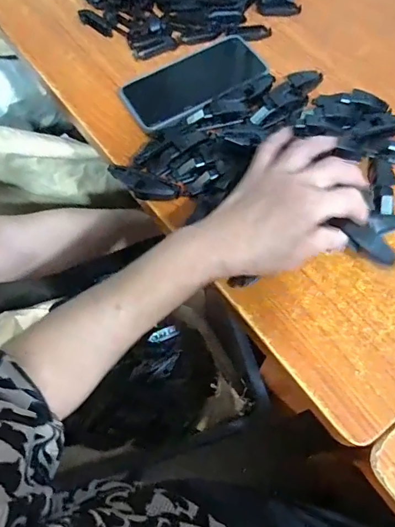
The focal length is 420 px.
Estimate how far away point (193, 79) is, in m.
0.481
